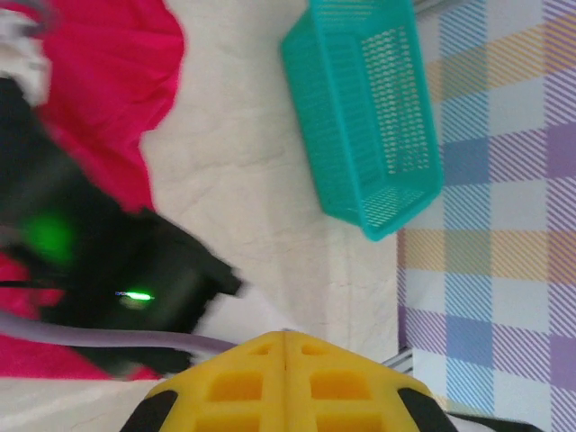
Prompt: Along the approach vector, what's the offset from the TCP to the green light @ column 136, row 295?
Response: 3.1in.

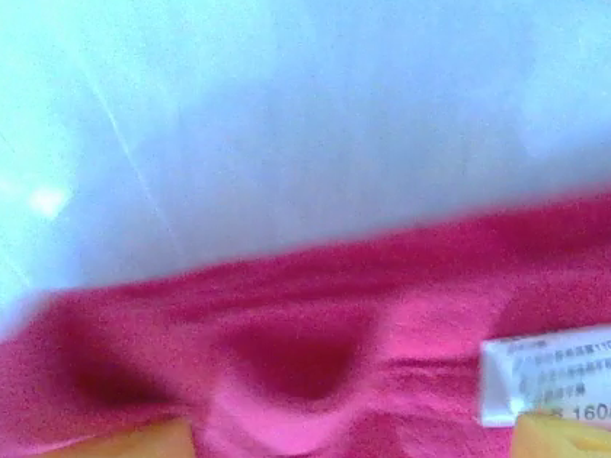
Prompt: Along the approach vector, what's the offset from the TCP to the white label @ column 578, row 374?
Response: 0.5in.

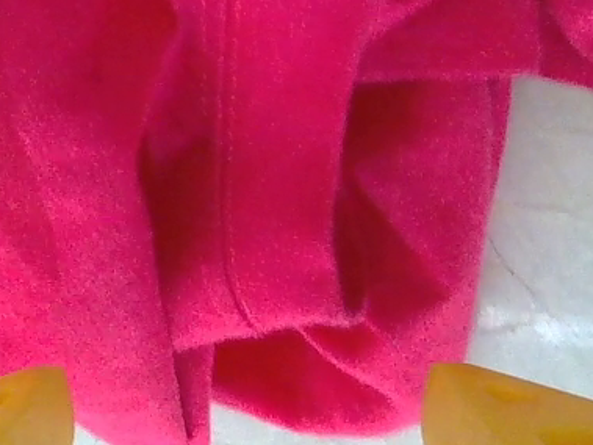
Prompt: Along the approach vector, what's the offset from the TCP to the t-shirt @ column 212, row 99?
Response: 1.7in.

